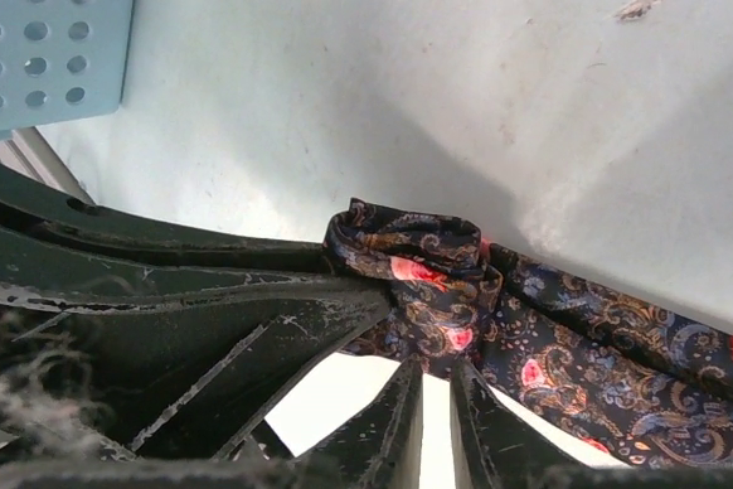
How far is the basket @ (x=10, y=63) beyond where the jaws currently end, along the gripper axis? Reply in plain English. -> The axial distance from the jaws to the basket is 116 millimeters.
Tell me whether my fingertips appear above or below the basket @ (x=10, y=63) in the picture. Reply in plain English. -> In the picture, the fingertips are below the basket @ (x=10, y=63).
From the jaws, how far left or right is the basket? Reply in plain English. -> Compared with the fingertips, the basket sits off to the side by 159 millimeters to the left.
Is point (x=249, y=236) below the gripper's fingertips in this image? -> No.
